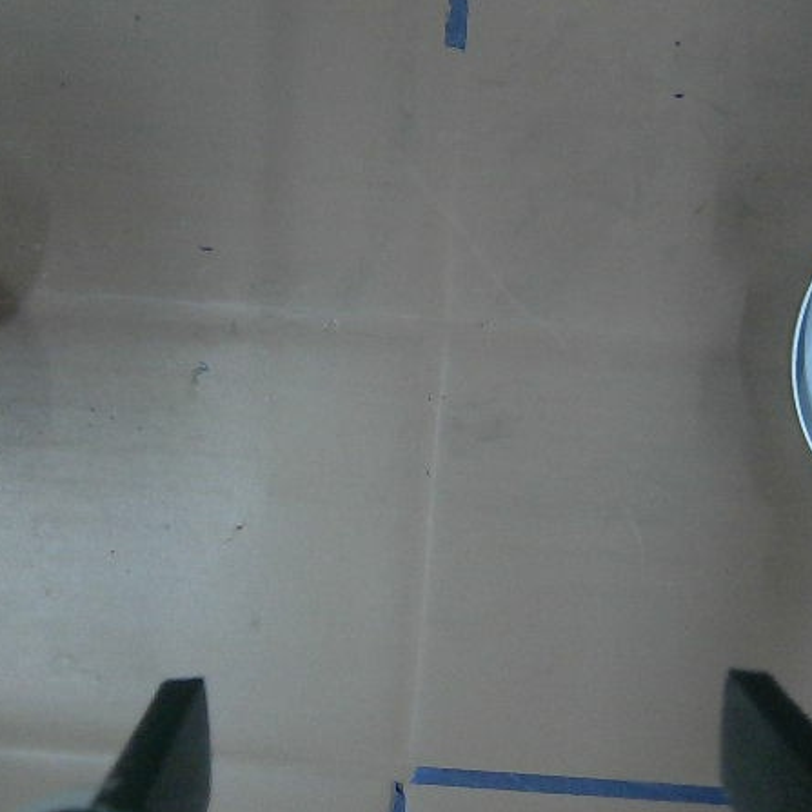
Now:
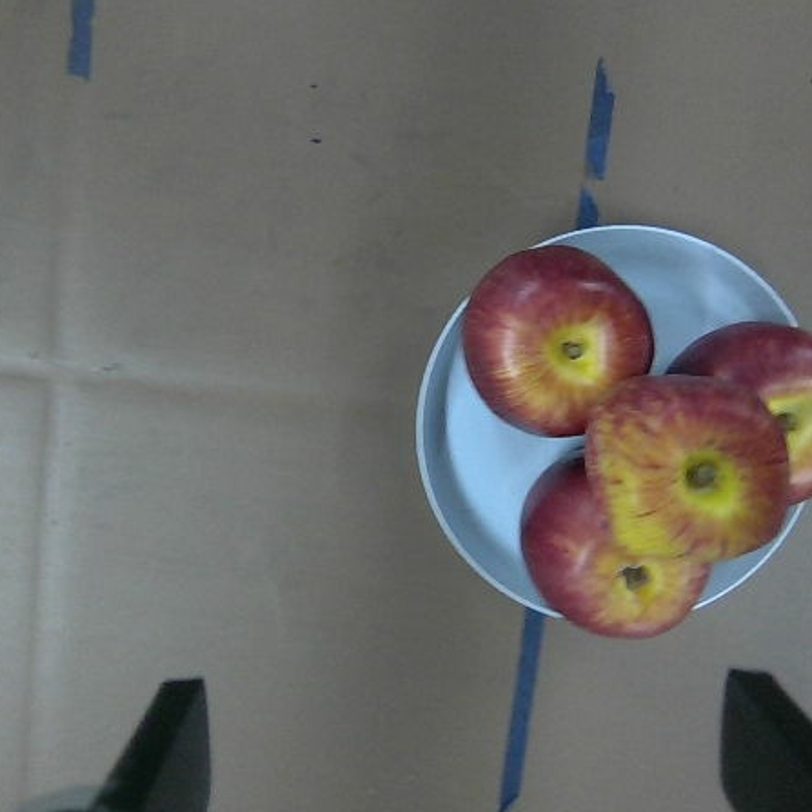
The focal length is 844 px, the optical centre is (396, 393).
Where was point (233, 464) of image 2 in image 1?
[599, 408]
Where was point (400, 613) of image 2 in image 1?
[756, 544]
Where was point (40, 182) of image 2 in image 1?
[420, 149]
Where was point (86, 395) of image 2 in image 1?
[461, 349]
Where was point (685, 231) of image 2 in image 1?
out of view
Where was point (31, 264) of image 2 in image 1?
[410, 227]
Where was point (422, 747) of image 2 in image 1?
[776, 672]
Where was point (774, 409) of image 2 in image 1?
out of view
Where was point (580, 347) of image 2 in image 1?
out of view
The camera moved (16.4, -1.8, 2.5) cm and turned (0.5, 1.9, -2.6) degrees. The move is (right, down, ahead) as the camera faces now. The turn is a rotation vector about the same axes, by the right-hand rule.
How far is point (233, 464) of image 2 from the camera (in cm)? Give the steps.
In image 1: (599, 408)
Lens distortion: small
With the camera's turn undone = (599, 408) rotated by (-0.5, -1.9, 2.6) degrees = (569, 424)
Disparity in x = 569 - 233 = 336 px
Pixels from centre = 569 - 396 = 173 px
Depth = (focal length · move right - pixels from centre · move ahead) / disparity = (844 · 16.4 - 173 · 2.5) / 336 = (13841.6 - 432.5) / 336 = 13409.1 / 336 = 39.9 cm
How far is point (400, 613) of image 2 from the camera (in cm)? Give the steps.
In image 1: (756, 544)
Lens distortion: small
With the camera's turn undone = (756, 544) rotated by (-0.5, -1.9, 2.6) degrees = (717, 565)
Disparity in x = 717 - 400 = 317 px
Pixels from centre = 717 - 396 = 321 px
Depth = (focal length · move right - pixels from centre · move ahead) / disparity = (844 · 16.4 - 321 · 2.5) / 317 = (13841.6 - 802.5) / 317 = 13039.1 / 317 = 41.1 cm
